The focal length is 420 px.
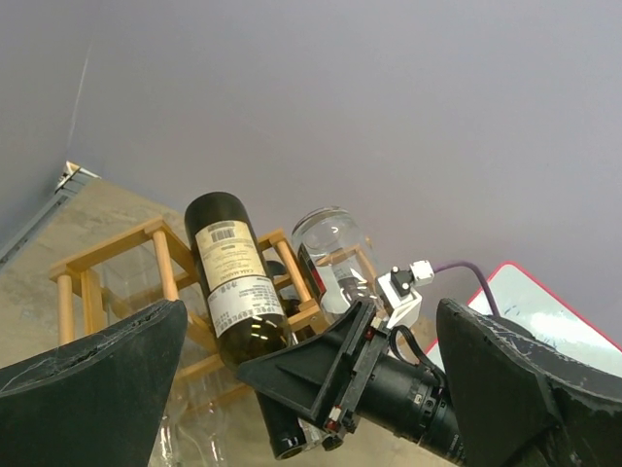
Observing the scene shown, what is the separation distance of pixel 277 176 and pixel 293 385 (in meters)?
0.518

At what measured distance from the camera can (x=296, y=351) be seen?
34.0 cm

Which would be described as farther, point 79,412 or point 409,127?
point 409,127

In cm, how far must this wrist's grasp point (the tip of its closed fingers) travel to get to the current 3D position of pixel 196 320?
28.0

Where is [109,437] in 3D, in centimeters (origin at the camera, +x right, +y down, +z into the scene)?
(-4.6, 4.7, 9.7)

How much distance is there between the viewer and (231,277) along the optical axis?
1.361ft

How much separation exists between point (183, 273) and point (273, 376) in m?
0.241

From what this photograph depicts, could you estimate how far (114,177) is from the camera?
809mm

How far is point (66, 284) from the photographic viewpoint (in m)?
0.429

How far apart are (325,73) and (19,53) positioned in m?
0.403

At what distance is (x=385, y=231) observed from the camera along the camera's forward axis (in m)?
0.846

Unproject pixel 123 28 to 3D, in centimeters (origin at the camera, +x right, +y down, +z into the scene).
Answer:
(-28.6, -31.3, 65.3)

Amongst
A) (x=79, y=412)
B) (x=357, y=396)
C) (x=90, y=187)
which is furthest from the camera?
(x=90, y=187)

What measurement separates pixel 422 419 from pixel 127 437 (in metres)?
0.261

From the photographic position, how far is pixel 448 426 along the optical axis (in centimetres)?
30.7

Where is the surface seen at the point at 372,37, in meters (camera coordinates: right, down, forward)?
(0.095, -0.300, 0.636)

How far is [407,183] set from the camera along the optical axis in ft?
2.561

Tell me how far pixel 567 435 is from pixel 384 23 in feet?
2.167

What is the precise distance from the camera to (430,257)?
2.888ft

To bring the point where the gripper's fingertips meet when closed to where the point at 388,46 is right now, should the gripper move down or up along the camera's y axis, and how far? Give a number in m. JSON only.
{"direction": "up", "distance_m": 0.316}

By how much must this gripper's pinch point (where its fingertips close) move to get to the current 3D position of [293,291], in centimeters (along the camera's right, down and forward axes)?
(-2.1, 4.5, 37.2)

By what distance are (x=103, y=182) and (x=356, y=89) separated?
1.628 feet

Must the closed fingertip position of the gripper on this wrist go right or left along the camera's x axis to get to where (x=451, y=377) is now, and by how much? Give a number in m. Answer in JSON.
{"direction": "right", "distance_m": 0.045}

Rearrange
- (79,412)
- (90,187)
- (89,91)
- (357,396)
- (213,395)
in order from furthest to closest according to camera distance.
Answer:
(90,187) → (89,91) → (213,395) → (357,396) → (79,412)

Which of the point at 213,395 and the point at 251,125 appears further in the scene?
the point at 251,125

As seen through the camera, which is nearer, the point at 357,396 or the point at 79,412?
the point at 79,412

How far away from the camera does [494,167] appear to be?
2.460 ft
